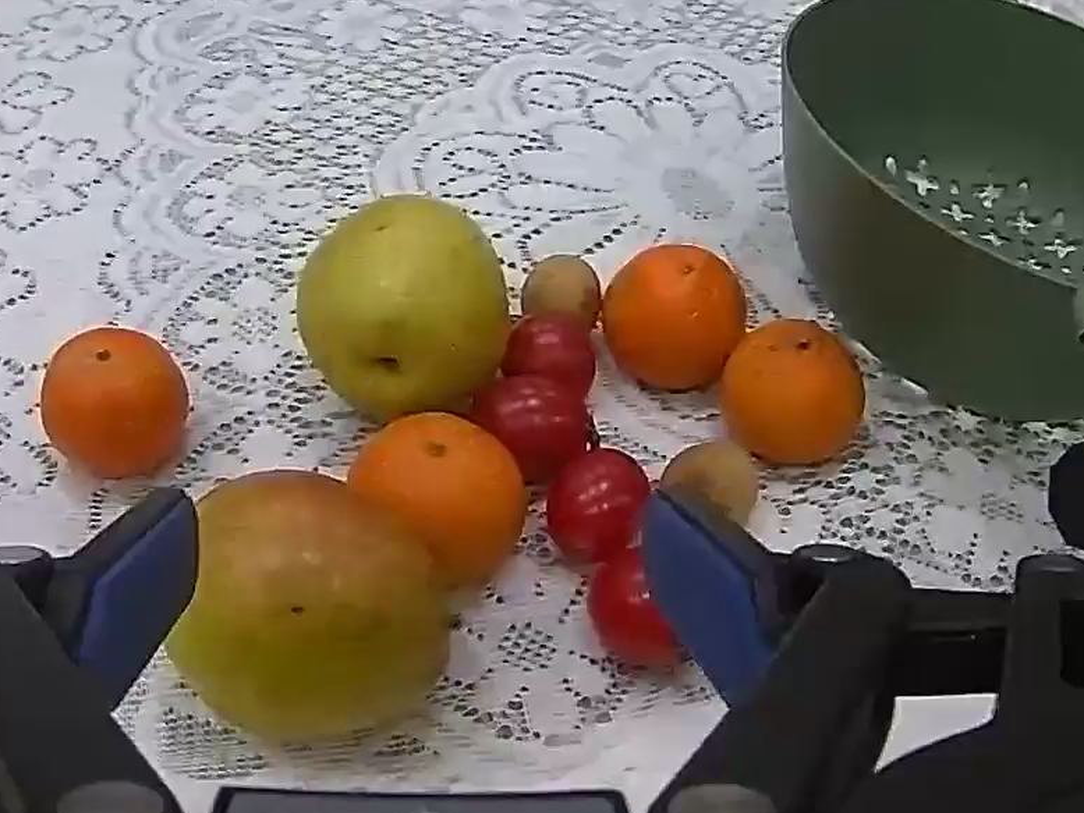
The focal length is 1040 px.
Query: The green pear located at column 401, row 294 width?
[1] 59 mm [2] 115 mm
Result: [1] 59 mm
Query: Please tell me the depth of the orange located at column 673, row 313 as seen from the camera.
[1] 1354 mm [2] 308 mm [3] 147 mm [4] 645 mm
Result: [2] 308 mm
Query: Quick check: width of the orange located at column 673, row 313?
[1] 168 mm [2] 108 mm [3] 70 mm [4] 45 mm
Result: [4] 45 mm
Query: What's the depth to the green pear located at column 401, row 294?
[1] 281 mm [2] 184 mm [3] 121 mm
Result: [1] 281 mm
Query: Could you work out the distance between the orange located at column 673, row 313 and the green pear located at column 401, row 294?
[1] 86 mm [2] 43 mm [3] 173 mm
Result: [1] 86 mm
